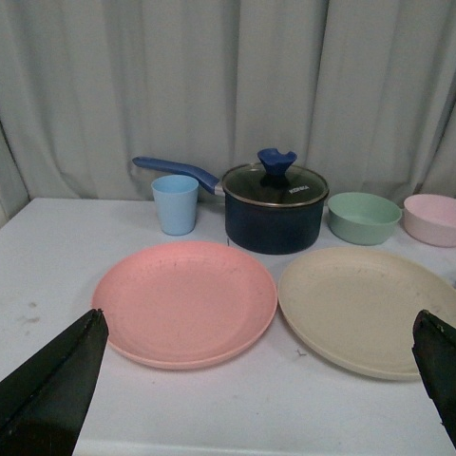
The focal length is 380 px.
How far are the gripper fingertips from the beige plate at pixel column 374, row 308? Don't use digits.
=> Forty-two centimetres
Along the approach axis only, how far from the fingertips to the pink plate at pixel column 184, row 300? Don't use digits.
=> Thirty centimetres
In which lateral direction, left or right, does the pink plate at pixel column 184, row 300 sit relative to the gripper?
=> Left
